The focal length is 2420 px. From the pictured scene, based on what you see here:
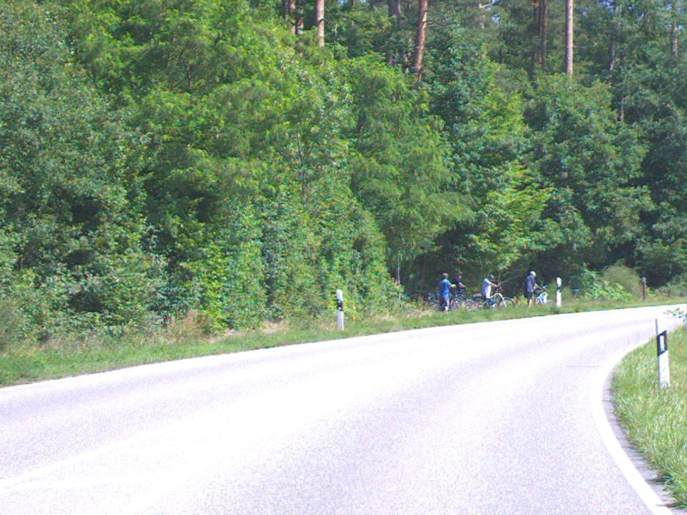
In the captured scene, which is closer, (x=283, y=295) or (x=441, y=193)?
(x=283, y=295)

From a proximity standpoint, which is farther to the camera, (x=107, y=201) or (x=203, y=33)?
(x=203, y=33)

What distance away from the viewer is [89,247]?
49365mm

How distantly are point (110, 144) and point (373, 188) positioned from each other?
1084 inches

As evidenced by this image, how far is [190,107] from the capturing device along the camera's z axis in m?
53.9

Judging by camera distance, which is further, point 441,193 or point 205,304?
point 441,193

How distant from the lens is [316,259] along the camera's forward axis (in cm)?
6506

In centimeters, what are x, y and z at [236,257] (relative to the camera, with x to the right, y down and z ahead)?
(-253, 1, 5709)

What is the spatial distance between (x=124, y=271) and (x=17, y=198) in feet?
9.89

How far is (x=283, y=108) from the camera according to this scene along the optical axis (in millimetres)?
56209

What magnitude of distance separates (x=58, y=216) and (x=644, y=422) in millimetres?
27937

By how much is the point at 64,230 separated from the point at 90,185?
1.38 m

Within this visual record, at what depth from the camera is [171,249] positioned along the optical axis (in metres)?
54.2

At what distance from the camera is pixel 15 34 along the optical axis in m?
48.8

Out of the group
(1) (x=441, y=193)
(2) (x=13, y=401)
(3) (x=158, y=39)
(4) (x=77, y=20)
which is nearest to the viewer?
(2) (x=13, y=401)

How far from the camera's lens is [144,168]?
166 feet

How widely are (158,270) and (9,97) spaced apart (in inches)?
304

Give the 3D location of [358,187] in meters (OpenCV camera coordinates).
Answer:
(0.45, -2.05, 71.25)

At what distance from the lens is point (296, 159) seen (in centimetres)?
5720

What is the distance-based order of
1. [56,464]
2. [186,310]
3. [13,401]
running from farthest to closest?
[186,310]
[13,401]
[56,464]

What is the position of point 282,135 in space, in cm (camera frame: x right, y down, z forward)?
(-145, -291, 5826)

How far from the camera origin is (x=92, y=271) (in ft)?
164

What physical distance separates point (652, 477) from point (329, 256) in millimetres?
47508
